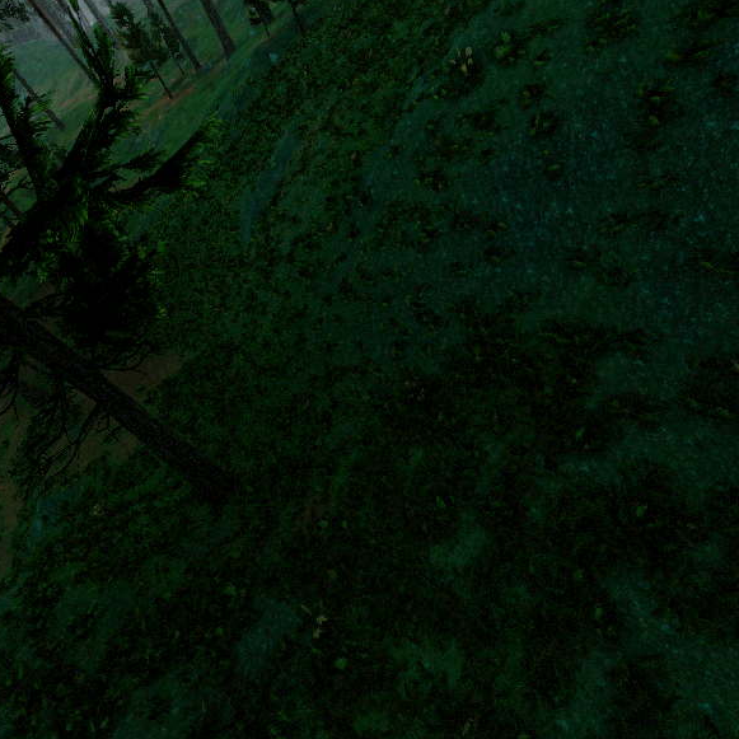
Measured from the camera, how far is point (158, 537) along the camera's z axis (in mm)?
13085

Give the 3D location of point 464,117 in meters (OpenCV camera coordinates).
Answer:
(2.79, -7.34, 12.16)

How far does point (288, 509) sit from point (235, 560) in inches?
73.4

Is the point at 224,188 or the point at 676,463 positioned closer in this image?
the point at 676,463

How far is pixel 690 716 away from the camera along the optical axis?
5145 mm

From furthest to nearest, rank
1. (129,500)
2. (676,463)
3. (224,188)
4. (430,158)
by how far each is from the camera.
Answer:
(224,188), (129,500), (430,158), (676,463)

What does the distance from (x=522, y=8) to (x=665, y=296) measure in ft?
30.9

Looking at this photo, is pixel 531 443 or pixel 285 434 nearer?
pixel 531 443

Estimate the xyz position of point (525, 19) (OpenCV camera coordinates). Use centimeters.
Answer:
(432, -963, 1156)

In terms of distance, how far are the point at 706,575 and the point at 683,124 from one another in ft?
28.6

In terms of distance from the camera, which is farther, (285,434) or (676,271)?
(285,434)

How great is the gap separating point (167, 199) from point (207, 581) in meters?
32.3

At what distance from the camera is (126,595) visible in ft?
35.8

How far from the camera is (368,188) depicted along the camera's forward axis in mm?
15044

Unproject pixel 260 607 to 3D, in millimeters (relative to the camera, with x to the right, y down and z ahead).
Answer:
(-2573, 5602, 9388)

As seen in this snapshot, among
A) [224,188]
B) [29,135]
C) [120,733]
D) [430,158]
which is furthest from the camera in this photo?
[224,188]

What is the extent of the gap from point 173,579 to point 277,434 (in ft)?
17.2

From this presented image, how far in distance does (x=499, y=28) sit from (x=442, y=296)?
8049 millimetres

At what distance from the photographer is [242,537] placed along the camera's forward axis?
11.9 m

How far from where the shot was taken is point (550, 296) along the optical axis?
991 cm

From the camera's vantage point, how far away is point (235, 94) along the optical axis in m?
31.8

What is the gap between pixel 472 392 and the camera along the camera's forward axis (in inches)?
390

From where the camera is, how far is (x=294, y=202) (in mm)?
19823
